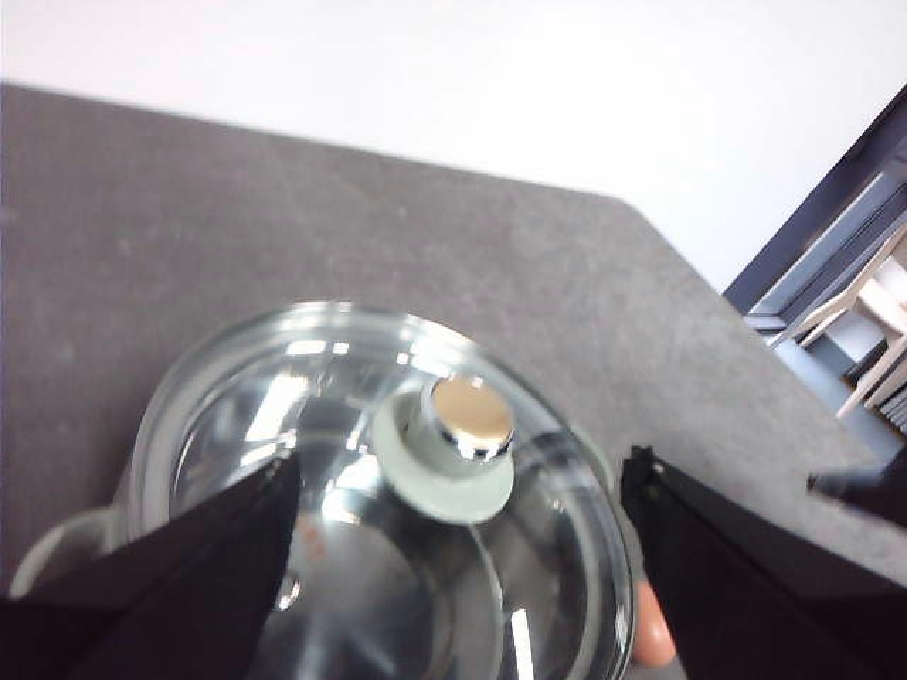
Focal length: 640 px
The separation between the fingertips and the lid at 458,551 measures 28.4 centimetres.
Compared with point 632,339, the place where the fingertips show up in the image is lower.
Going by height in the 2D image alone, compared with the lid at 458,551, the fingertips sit higher.
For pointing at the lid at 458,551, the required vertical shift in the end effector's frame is down.
